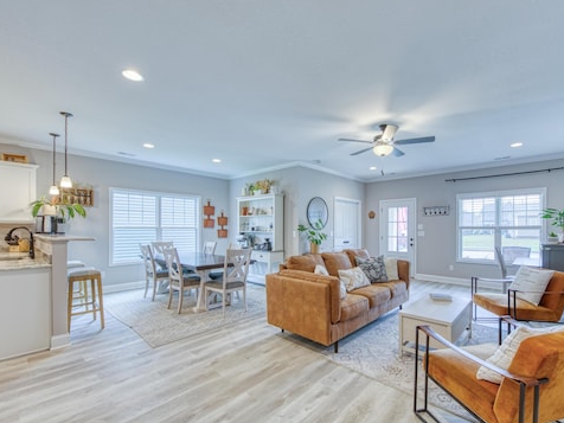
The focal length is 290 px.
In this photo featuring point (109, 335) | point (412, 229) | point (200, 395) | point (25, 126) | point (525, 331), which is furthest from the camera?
point (412, 229)

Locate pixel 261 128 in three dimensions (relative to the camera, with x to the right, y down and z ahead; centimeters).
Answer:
(-25, -112, 401)

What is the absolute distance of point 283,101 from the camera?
3.13 meters

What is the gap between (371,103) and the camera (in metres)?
3.05

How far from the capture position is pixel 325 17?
1.87 m

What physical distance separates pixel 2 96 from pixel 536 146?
23.3 ft

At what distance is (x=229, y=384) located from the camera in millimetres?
2468

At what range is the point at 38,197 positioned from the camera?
521cm

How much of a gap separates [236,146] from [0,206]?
3.54 meters

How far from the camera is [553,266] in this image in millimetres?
3545

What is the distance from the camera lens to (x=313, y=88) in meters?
2.80

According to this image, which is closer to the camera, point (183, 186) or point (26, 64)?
point (26, 64)

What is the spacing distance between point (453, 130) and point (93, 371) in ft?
16.2

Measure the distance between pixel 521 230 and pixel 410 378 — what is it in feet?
15.6

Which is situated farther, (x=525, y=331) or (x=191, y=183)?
(x=191, y=183)

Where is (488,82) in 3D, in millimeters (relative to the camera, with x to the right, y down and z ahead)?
(1915, -1186, 2487)

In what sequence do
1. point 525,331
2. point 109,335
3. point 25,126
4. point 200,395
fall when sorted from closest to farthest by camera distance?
point 525,331
point 200,395
point 109,335
point 25,126

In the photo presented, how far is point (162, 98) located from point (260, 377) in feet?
9.62

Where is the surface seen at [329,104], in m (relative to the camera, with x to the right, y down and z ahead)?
(0.55, -1.16, 3.13)

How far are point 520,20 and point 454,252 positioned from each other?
5.36 m

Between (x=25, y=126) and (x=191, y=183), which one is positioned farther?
(x=191, y=183)

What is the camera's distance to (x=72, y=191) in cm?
549

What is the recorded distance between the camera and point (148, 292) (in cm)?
576
